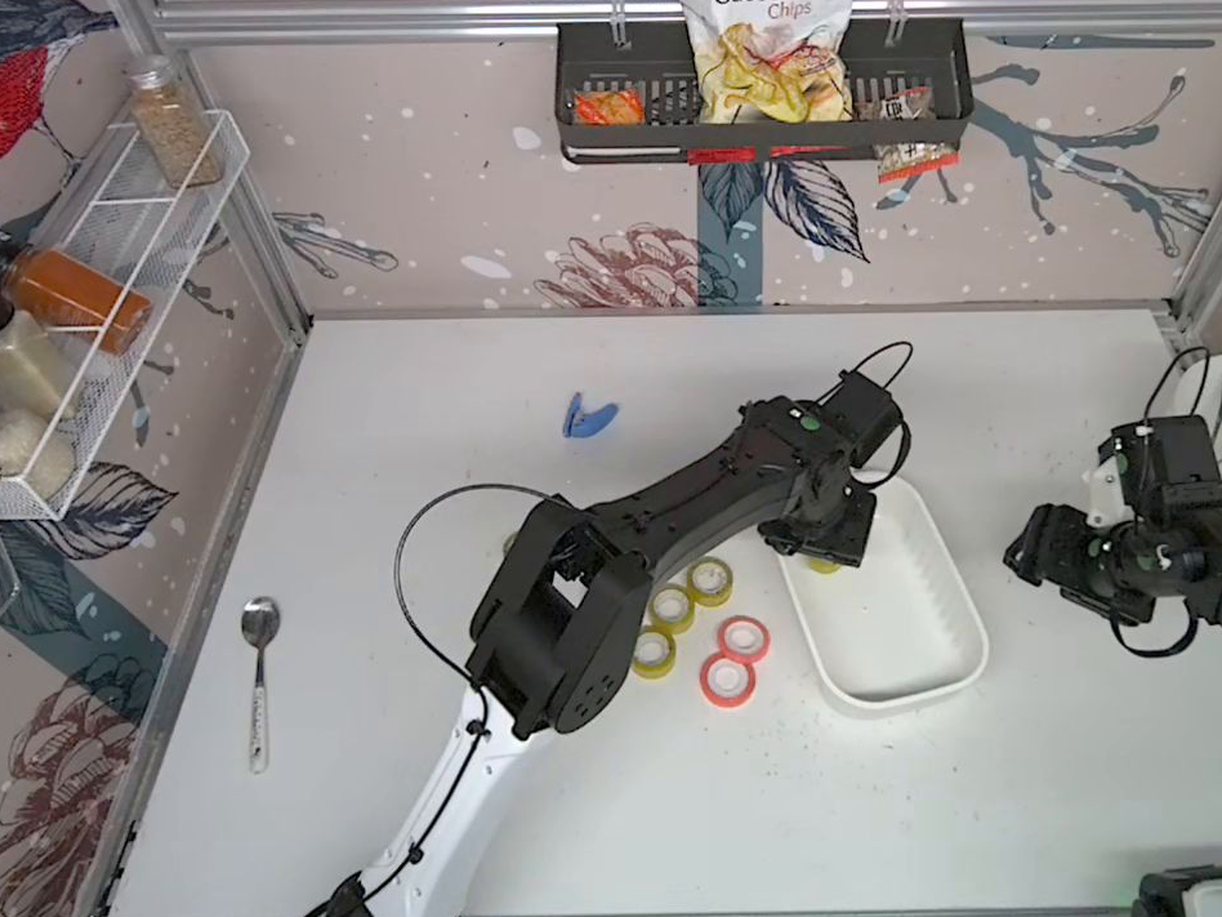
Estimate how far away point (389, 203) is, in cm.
114.3
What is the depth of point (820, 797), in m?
0.84
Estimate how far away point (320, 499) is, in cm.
105.1
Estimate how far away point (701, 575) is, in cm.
97.5
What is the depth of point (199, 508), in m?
1.08
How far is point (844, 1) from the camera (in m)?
0.86
